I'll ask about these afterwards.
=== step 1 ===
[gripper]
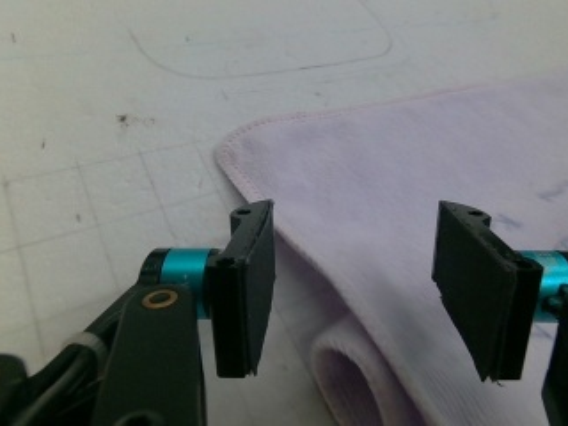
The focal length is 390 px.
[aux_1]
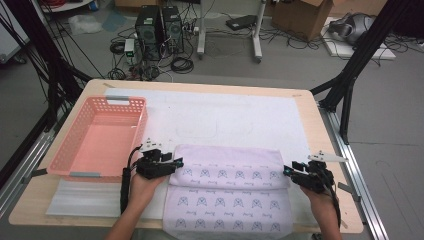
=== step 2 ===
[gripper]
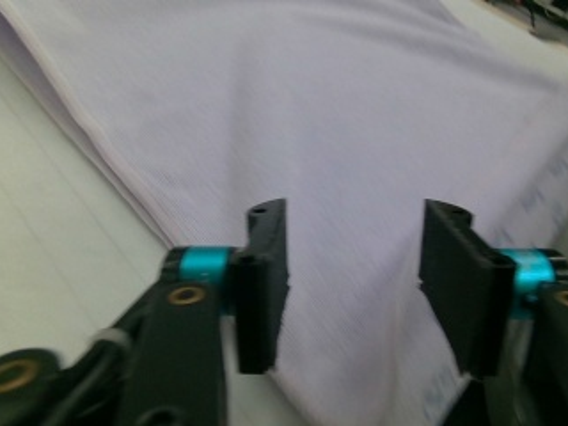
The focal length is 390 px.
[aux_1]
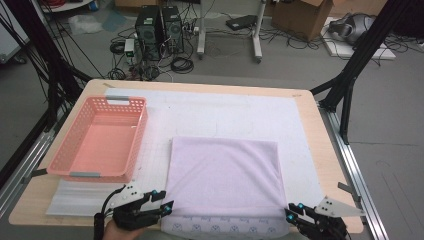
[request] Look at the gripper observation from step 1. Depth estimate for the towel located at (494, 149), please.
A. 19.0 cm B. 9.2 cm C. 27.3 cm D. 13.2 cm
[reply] A
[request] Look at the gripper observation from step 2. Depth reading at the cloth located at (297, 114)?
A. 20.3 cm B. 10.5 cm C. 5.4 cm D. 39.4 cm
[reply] A
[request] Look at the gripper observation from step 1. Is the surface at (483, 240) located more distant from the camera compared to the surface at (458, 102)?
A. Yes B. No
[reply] B
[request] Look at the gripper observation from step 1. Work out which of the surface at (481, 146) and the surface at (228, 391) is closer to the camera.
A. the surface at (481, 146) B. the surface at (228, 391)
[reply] B
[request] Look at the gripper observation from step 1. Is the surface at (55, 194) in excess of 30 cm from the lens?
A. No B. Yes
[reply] A
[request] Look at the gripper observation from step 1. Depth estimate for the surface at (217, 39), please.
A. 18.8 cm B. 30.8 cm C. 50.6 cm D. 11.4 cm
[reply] A
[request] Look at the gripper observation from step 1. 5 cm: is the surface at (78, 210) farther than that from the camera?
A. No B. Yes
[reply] B
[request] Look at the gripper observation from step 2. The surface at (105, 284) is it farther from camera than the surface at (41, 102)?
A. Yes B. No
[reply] B
